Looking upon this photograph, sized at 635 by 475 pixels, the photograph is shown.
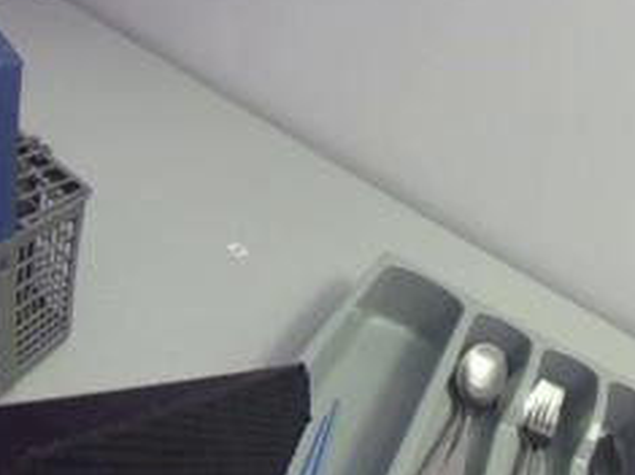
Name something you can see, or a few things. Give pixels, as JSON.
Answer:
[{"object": "organizer", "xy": [374, 319]}]

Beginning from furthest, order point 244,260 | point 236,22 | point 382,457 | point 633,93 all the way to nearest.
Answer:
point 236,22
point 633,93
point 244,260
point 382,457

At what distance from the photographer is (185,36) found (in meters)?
0.855

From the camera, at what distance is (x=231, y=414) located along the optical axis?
83 millimetres

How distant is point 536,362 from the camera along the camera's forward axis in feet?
1.515

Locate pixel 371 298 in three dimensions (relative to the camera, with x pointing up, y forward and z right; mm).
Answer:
(-50, 510, 44)

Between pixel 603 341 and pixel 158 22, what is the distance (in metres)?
0.757

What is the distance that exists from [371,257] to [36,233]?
377mm

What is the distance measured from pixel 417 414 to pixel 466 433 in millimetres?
86

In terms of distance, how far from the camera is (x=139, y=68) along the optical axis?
2.684 ft

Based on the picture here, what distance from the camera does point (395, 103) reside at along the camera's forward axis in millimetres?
735

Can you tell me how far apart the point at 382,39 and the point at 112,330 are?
476 millimetres

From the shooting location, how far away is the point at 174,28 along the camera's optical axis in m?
0.859

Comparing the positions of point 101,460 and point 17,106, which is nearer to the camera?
point 101,460

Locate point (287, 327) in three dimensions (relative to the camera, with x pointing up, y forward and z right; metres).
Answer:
(-0.072, 0.495, -0.026)

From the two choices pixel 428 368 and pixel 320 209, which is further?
pixel 320 209

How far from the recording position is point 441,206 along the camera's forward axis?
2.464 feet

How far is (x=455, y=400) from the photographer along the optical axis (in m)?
0.471
